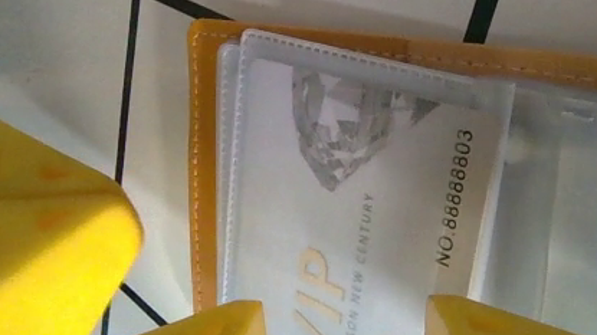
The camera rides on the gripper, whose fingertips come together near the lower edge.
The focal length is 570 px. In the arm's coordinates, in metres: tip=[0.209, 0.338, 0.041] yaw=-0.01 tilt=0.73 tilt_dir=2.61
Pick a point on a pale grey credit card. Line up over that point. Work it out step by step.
Pale grey credit card: at (361, 173)
Spot straight below the gripper: (398, 292)
Gap right in the image ≈ -0.007 m
Gap up in the image ≈ 0.023 m
Image right, in the arm's axes = (cos(yaw), sin(yaw)) = (cos(-0.01), sin(-0.01)) = (1.000, -0.010)
Image up, in the arm's axes = (-sin(yaw), cos(yaw)) = (0.010, 1.000)
Move = gap right × image right + gap up × image up = -0.007 × (1.000, -0.010) + 0.023 × (0.010, 1.000) = (-0.007, 0.023) m
Goal = tip + move = (0.209, 0.338) + (-0.007, 0.023) = (0.202, 0.361) m
Distance to move = √((-0.007)² + 0.023²) = 0.024 m
Lined up to begin with (within 0.02 m)? 0.024 ≥ 0.02, so no
